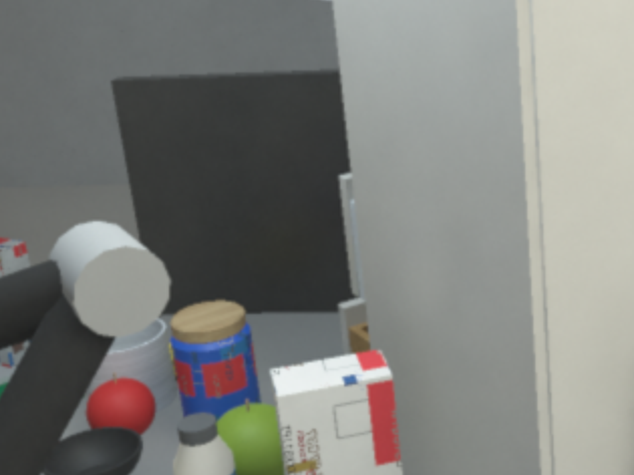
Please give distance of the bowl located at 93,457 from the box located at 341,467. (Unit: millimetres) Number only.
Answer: 363
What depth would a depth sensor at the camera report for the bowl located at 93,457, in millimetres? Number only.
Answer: 1083
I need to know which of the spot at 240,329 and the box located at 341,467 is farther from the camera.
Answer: spot at 240,329
